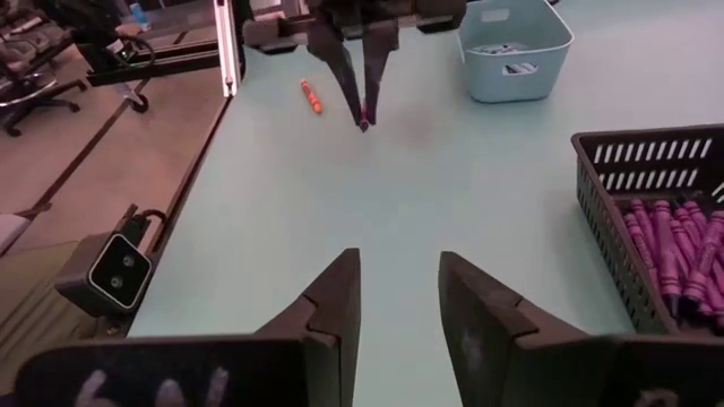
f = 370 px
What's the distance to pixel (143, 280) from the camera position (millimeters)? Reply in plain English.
The camera is separated from pixel (143, 280) by 281 mm.
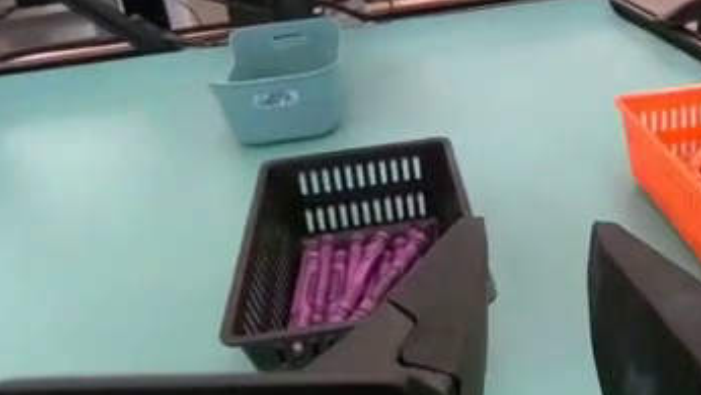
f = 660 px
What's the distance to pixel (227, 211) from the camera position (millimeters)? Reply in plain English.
The camera is separated from pixel (227, 211) by 477 mm.
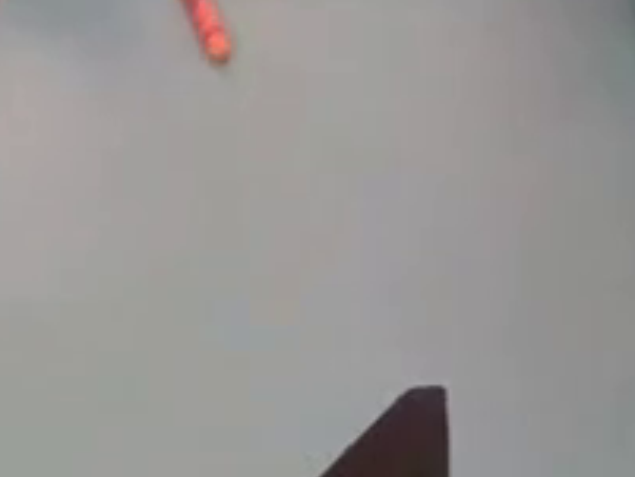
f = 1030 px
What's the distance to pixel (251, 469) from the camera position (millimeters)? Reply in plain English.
The camera is separated from pixel (251, 469) by 285 mm.
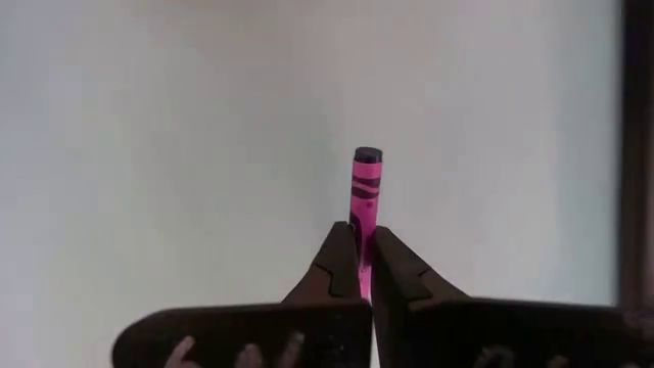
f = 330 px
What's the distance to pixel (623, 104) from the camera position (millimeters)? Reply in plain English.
The camera is separated from pixel (623, 104) by 158 mm.
